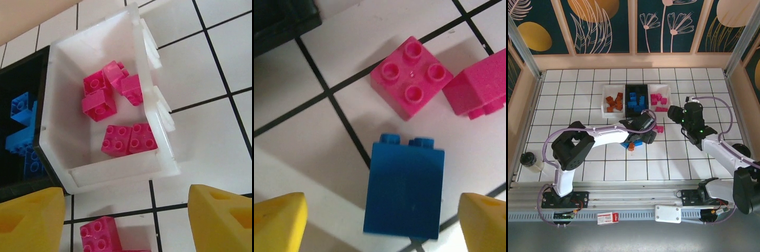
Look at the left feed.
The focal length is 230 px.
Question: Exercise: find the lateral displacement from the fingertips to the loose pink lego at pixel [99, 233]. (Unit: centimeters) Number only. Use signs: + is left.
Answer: 2

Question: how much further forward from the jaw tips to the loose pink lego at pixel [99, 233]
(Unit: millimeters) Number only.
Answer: 80

